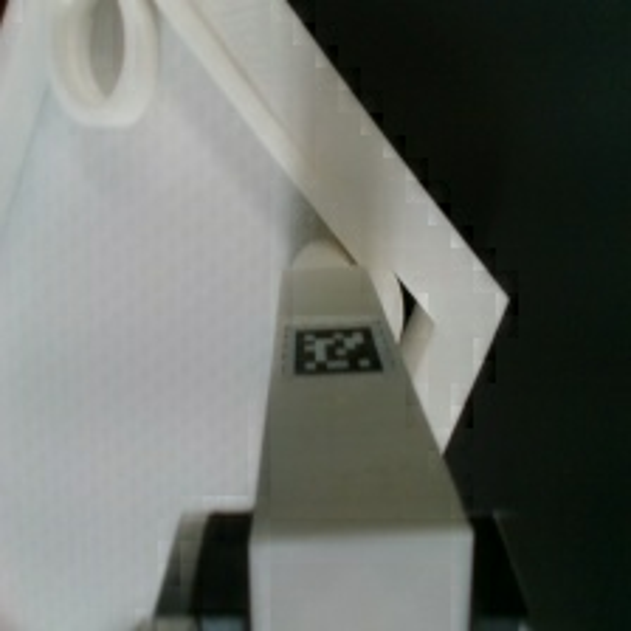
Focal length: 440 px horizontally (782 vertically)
Operator: Now find how far the point at (52,122) is from the point at (280,176). (Unit: cm) Reply in plain English.
Robot: I get 9.5 centimeters.
Operator: Measure the straight-line distance from the point at (100,378) to the point at (54,271). (Unit: cm) Reply in plain English.
Robot: The distance is about 3.2 centimeters.
Operator: Tell me the distance from the viewpoint to the point at (100,378). (Unit: cm) Reply in plain English.
Robot: Around 19.8 centimeters.
Operator: How far does the point at (342,246) sit from the point at (130,438), in cm? Reply in plain English.
Robot: Approximately 10.7 centimeters.
Operator: Report the depth value at the point at (280,176). (Unit: cm) Reply in plain English.
Robot: It's about 19.0 centimeters away.
